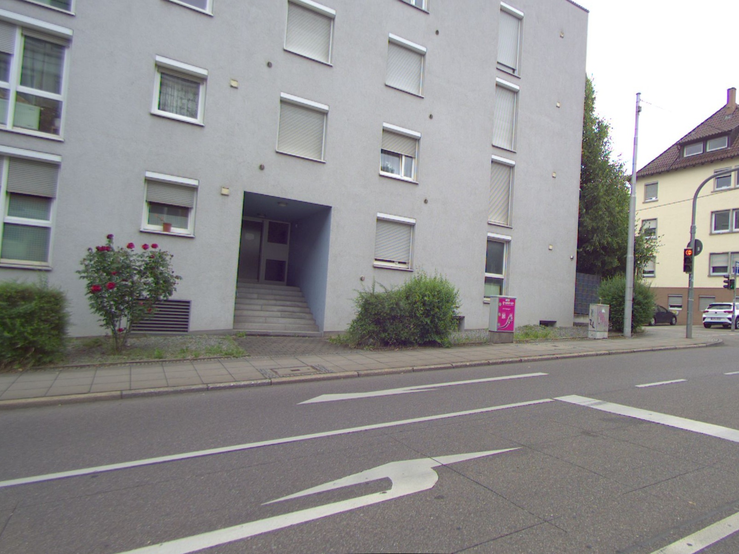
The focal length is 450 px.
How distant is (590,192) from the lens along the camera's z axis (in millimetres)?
18956

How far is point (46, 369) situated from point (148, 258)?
2.47 meters

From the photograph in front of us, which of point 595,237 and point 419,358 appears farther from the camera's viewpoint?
point 595,237

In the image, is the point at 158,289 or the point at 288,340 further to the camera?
the point at 288,340

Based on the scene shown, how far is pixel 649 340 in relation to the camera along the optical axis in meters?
13.7

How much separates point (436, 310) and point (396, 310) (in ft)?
3.77

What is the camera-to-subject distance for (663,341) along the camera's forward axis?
13448 mm

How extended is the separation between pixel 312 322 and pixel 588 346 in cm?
781

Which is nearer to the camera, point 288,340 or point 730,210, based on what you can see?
point 288,340

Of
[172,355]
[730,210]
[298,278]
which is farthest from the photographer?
[730,210]

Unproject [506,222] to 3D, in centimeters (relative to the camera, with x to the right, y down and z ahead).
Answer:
(514, -197, 1667)

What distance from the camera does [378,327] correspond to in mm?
11541

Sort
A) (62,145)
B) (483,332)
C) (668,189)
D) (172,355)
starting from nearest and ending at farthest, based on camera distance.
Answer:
(172,355), (62,145), (483,332), (668,189)

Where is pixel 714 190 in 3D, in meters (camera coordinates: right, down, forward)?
(24.49, -5.91, 30.69)

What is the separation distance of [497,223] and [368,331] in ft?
24.5

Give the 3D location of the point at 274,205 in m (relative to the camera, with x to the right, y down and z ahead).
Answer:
(-2.96, -2.13, 14.45)

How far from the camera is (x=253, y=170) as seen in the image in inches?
487

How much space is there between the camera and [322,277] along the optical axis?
13.3 metres

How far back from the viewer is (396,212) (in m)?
14.4

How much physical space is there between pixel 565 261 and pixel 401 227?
306 inches

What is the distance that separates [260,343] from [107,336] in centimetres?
325

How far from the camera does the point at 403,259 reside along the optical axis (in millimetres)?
14723

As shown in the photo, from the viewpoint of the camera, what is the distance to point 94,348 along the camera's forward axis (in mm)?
9591
